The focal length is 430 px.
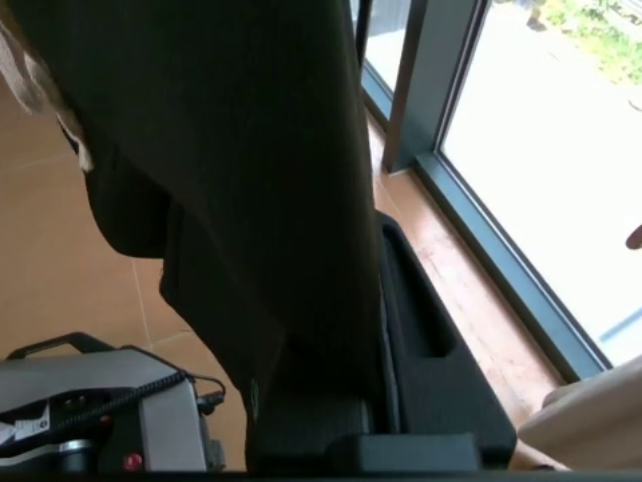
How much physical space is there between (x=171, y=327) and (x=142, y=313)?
0.09 meters

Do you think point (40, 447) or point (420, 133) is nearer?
point (40, 447)

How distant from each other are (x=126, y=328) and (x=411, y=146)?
105.6 cm

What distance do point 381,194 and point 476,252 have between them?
0.37 m

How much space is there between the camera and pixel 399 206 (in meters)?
1.45

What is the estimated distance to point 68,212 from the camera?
4.379ft

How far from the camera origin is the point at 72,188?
139.7cm

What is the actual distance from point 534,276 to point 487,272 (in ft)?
0.43

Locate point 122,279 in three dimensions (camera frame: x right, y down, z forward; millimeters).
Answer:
(-557, 107, 1209)

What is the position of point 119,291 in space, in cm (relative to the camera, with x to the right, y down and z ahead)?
(-55.4, 13.8, 118.6)

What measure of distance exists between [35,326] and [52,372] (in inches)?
14.91

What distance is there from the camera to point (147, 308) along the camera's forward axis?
45.97 inches

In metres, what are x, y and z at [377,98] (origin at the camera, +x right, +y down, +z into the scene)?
(0.217, -0.540, 1.631)

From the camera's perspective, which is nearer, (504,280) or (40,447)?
(40,447)

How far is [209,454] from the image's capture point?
2.711 feet

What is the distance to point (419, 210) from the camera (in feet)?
4.72

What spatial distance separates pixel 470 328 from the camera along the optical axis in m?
1.19

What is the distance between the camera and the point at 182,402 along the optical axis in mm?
844

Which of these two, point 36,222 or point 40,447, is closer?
point 40,447

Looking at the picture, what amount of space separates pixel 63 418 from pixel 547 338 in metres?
1.14

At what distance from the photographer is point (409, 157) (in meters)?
1.52
